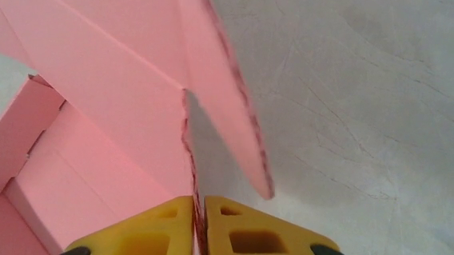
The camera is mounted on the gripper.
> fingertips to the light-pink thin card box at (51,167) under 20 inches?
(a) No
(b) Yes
(b) Yes
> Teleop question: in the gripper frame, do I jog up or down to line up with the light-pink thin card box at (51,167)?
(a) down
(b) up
(a) down
